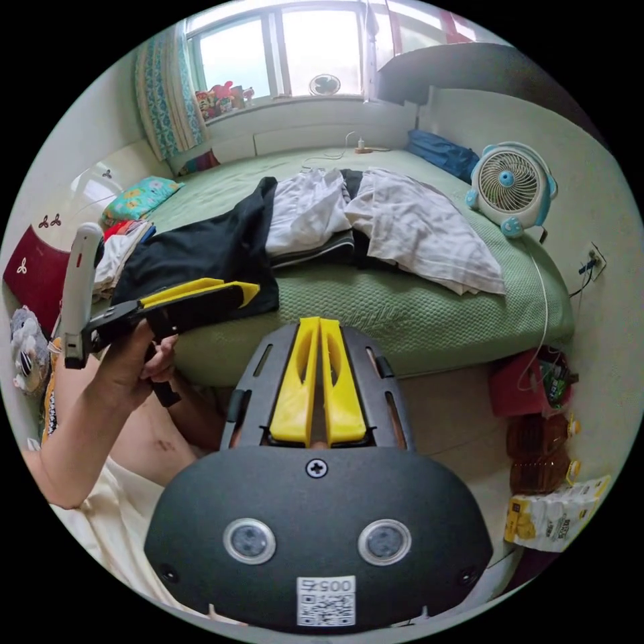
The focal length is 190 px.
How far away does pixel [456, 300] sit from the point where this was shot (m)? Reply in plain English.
About 0.259 m from the camera.

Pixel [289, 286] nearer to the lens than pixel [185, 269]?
yes

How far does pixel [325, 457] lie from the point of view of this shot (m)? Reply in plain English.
Looks like 0.047 m.

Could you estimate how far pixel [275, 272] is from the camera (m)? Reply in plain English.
I'd say 0.296 m.

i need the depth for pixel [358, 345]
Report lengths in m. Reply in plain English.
Close to 0.095 m.

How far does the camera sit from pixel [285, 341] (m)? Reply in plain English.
The camera is 0.095 m from pixel [285, 341].

